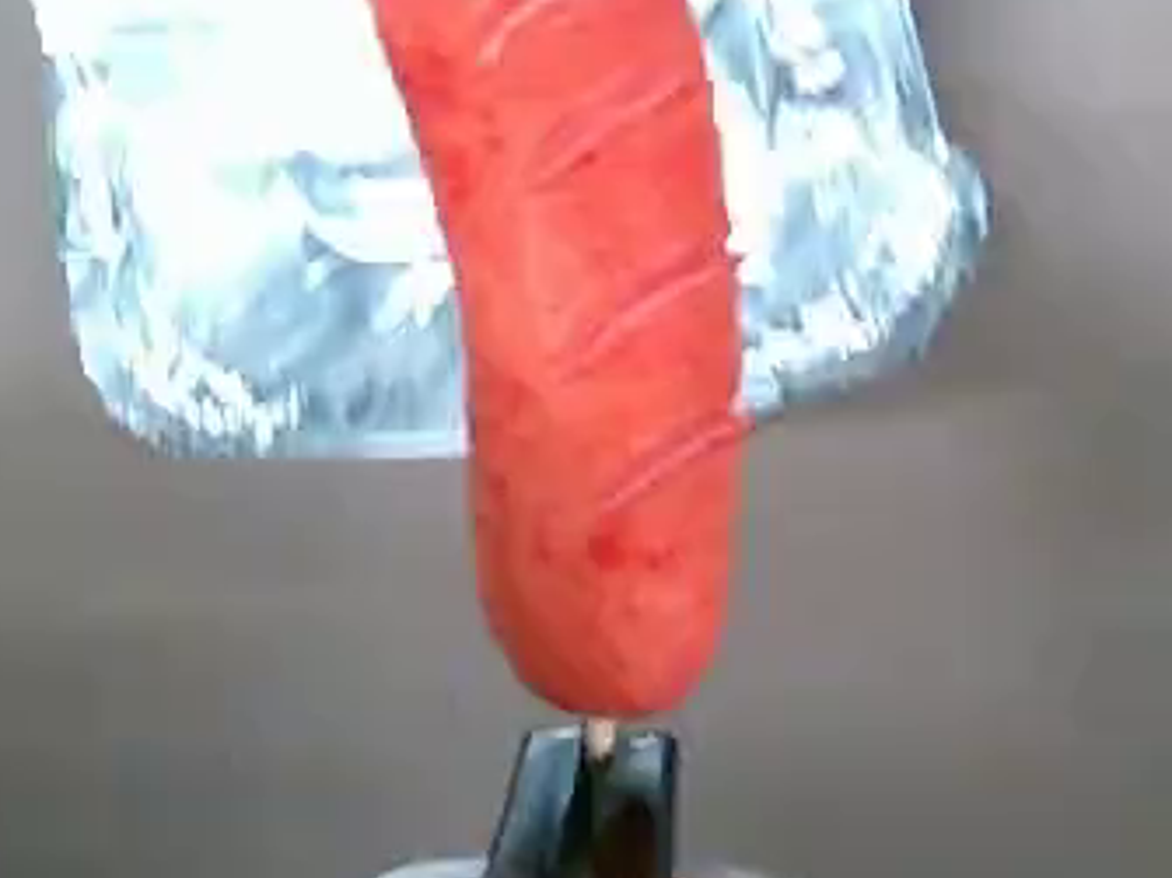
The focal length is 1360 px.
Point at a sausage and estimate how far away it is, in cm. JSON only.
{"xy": [565, 204], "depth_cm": 11.2}
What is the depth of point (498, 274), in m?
0.116
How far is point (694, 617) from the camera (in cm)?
12.8
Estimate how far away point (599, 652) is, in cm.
12.6
